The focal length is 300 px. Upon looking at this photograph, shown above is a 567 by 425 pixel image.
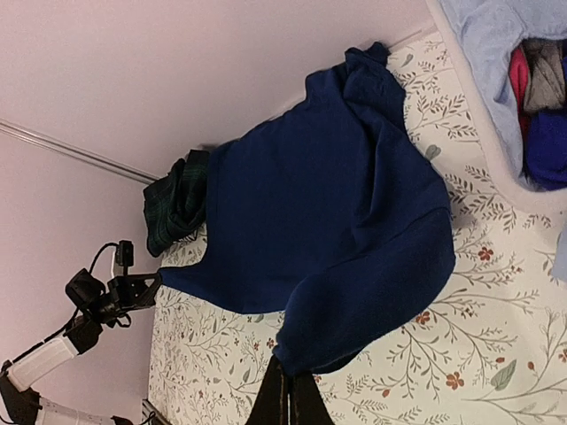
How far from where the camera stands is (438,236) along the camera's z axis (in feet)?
0.724

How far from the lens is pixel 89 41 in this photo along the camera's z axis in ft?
1.401

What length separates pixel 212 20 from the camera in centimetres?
41.1

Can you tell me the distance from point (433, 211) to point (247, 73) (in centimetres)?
41.8

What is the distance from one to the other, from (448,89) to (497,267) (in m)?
0.223

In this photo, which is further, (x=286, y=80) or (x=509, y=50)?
(x=286, y=80)

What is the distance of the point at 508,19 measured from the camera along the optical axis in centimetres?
14.7

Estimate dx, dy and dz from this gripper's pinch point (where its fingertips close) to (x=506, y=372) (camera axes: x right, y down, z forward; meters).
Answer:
(0.196, 0.092, 0.099)

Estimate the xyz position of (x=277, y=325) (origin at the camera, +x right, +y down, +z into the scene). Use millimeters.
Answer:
(-11, 172, 431)

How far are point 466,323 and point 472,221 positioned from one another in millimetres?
101

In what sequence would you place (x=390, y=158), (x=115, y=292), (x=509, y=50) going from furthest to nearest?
(x=115, y=292)
(x=390, y=158)
(x=509, y=50)

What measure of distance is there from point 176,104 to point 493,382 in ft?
2.358

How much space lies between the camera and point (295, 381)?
0.074m

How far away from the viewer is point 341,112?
1.373 feet

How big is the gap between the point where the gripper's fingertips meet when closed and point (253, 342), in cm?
40.5

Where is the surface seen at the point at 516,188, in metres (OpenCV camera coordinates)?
(0.149, -0.015, 0.155)

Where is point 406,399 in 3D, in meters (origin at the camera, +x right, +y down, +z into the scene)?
(0.126, 0.197, 0.255)

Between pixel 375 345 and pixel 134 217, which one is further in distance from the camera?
pixel 134 217

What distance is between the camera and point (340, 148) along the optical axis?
0.413 metres

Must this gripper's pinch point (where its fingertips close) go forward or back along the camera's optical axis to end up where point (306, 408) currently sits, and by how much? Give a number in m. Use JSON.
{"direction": "back", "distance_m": 0.032}

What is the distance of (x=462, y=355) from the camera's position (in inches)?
9.09

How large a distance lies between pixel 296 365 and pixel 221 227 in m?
0.562

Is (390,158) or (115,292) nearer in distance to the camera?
(390,158)

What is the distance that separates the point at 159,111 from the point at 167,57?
0.578 ft

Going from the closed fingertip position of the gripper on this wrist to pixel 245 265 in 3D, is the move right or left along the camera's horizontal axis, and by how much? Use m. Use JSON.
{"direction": "left", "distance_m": 0.072}

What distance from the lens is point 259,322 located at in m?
0.464

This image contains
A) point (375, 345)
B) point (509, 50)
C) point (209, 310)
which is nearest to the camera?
point (509, 50)
